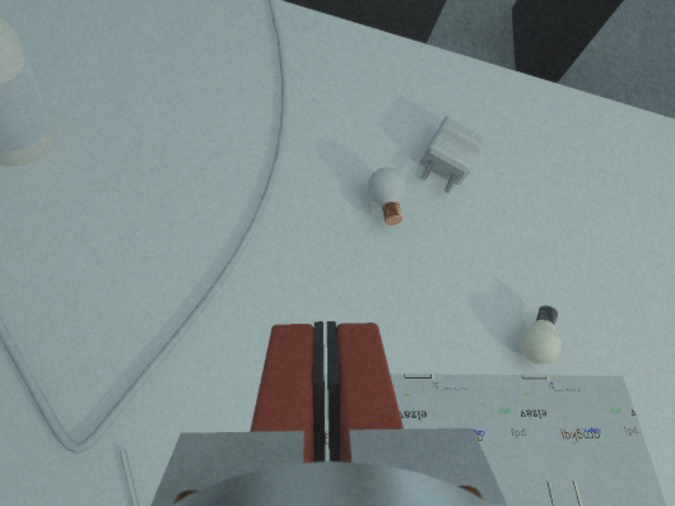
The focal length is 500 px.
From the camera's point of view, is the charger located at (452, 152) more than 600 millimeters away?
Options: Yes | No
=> No
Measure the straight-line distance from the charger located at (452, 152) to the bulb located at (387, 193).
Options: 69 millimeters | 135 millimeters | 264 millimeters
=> 69 millimeters
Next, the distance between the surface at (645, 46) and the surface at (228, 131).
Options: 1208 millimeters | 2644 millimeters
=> 2644 millimeters
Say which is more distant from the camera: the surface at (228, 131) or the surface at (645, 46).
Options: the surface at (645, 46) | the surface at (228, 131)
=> the surface at (645, 46)
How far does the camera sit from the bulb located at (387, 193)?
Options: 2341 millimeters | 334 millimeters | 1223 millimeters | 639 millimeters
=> 334 millimeters
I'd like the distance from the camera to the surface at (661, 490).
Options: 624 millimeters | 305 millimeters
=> 305 millimeters
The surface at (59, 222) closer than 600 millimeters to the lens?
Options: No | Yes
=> Yes
